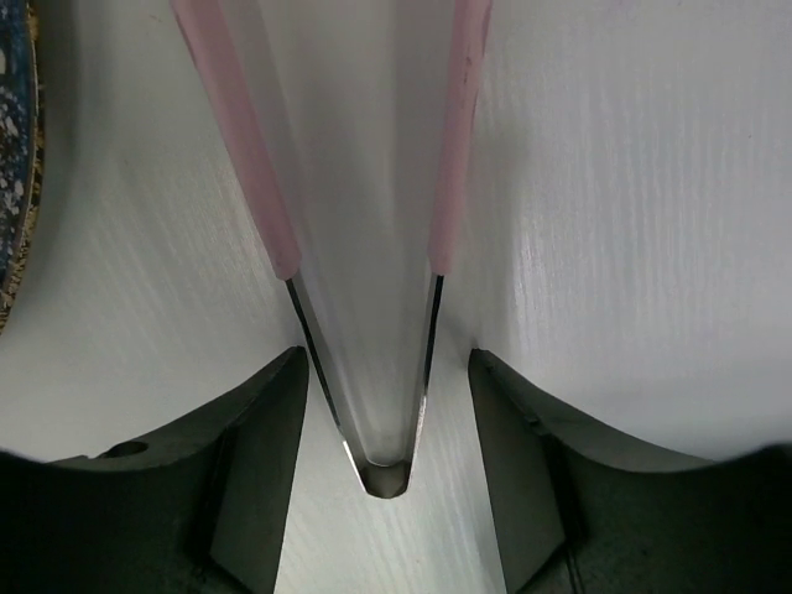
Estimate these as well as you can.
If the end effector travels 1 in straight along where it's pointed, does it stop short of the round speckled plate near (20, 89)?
no
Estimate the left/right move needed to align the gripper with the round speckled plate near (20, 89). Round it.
left 0.08 m
